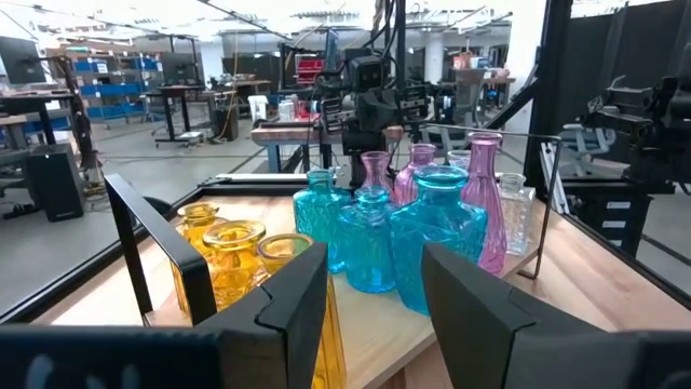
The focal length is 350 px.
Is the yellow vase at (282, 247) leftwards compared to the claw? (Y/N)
Y

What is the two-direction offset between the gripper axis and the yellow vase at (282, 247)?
0.052 metres left and 0.050 metres down

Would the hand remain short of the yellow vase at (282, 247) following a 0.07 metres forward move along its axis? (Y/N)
Y

